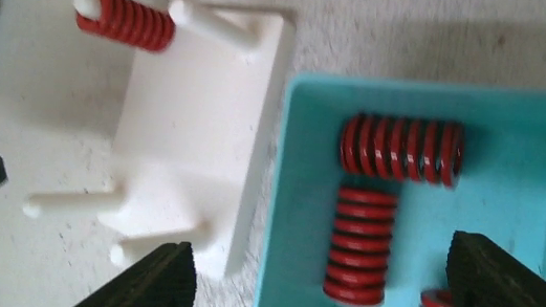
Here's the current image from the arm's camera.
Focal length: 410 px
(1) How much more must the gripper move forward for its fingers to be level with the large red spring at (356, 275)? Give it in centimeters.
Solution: 6.5
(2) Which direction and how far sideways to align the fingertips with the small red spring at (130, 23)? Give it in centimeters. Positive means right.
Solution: -11.2
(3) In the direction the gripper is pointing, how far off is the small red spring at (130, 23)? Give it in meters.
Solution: 0.170
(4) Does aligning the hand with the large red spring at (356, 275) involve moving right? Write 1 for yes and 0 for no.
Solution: 1
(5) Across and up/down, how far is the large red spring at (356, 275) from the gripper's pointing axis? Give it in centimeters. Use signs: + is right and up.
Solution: 1.9, -7.8
